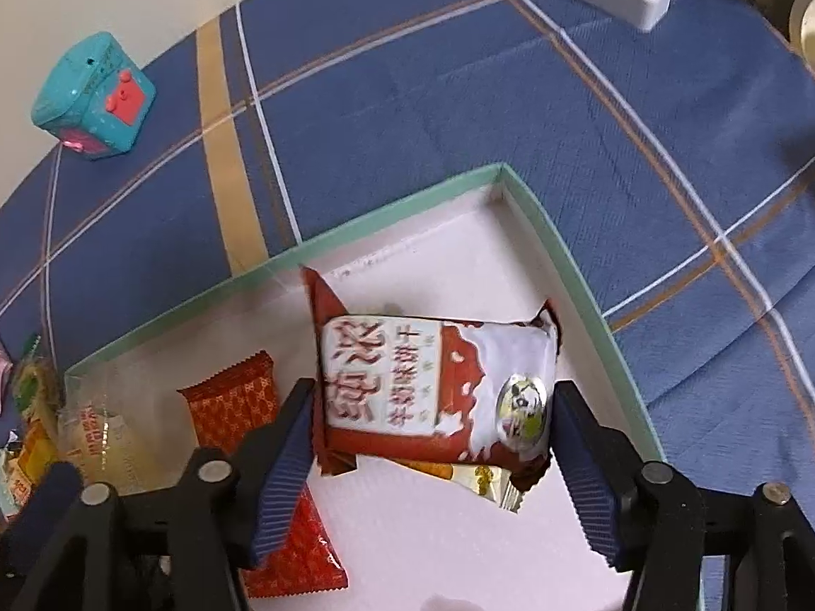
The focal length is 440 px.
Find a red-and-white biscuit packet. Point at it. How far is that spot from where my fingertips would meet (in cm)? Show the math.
Where the fingertips would meet: at (434, 390), depth ≈ 12.9 cm
Red-and-white biscuit packet: at (424, 390), depth ≈ 10.9 cm
Ahead = object depth − fingertip depth = 10.9 − 12.9 = -2.0 cm
Right of the fingertips ≈ -0.3 cm
Down from the fingertips ≈ -0.6 cm
Total distance = √(ahead² + right² + down²) = √((-2.0)² + (-0.3)² + (-0.6)²) = 2.1 cm
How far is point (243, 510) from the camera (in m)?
0.07
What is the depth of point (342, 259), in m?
0.21
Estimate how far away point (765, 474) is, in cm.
15.0
